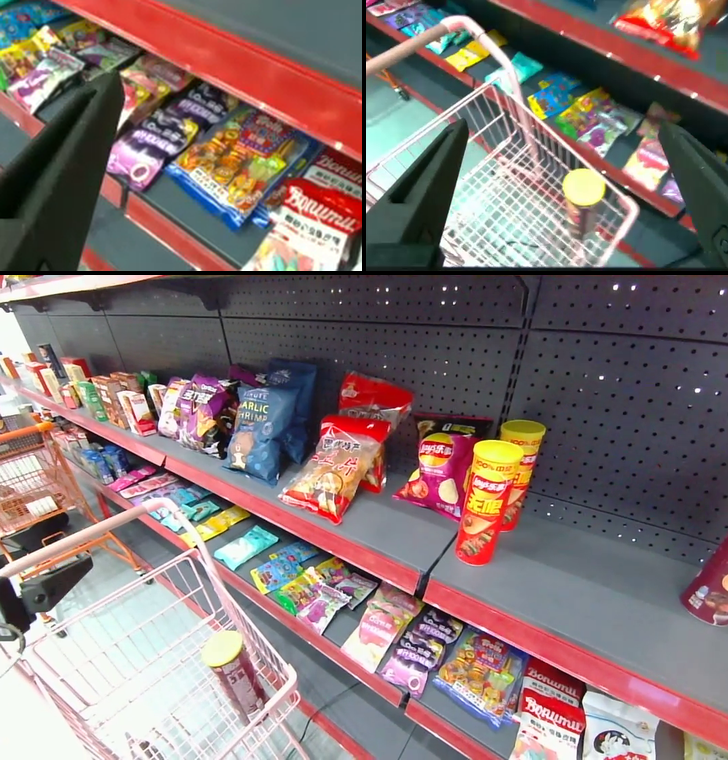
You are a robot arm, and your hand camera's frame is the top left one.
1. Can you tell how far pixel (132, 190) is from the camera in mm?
759 millimeters
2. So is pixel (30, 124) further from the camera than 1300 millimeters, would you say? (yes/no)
no
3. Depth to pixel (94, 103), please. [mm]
115 millimeters
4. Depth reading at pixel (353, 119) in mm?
261 millimeters
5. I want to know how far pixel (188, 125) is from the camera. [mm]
822 millimeters
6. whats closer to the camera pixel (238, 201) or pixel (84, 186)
pixel (84, 186)
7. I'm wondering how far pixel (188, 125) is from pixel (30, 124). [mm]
310 millimeters
